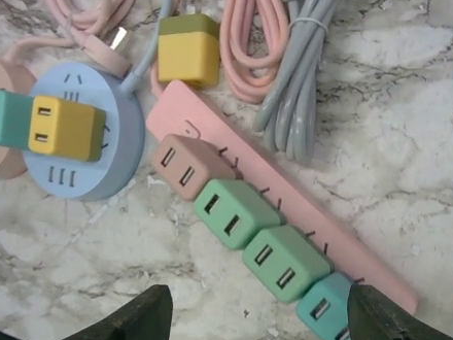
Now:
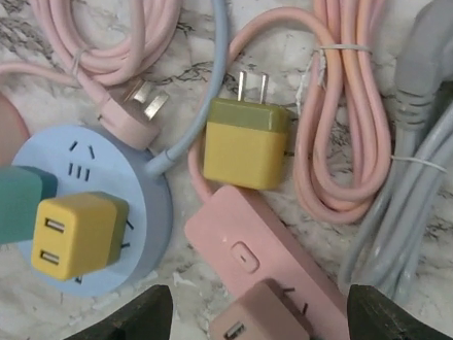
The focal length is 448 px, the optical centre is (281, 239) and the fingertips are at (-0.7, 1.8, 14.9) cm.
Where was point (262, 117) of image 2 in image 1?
[194, 21]
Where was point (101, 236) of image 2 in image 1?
[82, 128]
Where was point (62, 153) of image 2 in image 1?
[59, 85]
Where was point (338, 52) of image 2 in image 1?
out of view
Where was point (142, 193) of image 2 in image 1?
[115, 101]
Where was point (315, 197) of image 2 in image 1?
[239, 76]
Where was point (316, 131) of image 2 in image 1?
[231, 22]
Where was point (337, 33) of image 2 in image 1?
out of view
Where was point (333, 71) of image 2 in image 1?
out of view
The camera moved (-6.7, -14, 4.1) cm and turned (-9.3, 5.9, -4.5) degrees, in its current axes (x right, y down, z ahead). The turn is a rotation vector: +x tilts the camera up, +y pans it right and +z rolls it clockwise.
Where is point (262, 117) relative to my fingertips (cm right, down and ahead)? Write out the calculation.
In image 1: (194, 21)
Lens distortion: small
Without the rotation = (194, 21) rotated by (9.3, -5.9, 4.5) degrees = (156, -94)
Shift in y = -94 - 117 = -211 px
Pixels from centre = -94 - 239 = -333 px
Depth = (focal length · move down - pixels from centre · move ahead) / shift = (448 · (-14) - (-333) · 4.1) / (-211) = (-6272 - (-1365.3)) / (-211) = -4906.7 / (-211) = 23.3 cm
Right of the camera = (x - centre x) · depth / focal length = (262 - 281) · 23.3 / 448 = -1.0 cm
Down from the camera = (y - centre y) · depth / focal length = (117 - 239) · 23.3 / 448 = -6.3 cm
Offset = (right, down, depth) - fingertips = (-1.0, -6.3, 23.3) - (-0.7, 1.8, 14.9) = (-0.3, -8.1, 8.4) cm
Between the fingers? no
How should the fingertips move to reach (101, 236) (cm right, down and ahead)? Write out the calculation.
In image 1: (82, 128)
Lens distortion: small
Without the rotation = (82, 128) rotated by (9.3, -5.9, 4.5) degrees = (23, 19)
Shift in y = 19 - 236 = -217 px
Pixels from centre = 19 - 239 = -220 px
Depth = (focal length · move down - pixels from centre · move ahead) / shift = (448 · (-14) - (-220) · 4.1) / (-217) = (-6272 - (-902)) / (-217) = -5370 / (-217) = 24.7 cm
Right of the camera = (x - centre x) · depth / focal length = (101 - 281) · 24.7 / 448 = -9.9 cm
Down from the camera = (y - centre y) · depth / focal length = (236 - 239) · 24.7 / 448 = -0.2 cm
Offset = (right, down, depth) - fingertips = (-9.9, -0.2, 24.7) - (-0.7, 1.8, 14.9) = (-9.2, -2.0, 9.8) cm
Between the fingers? no
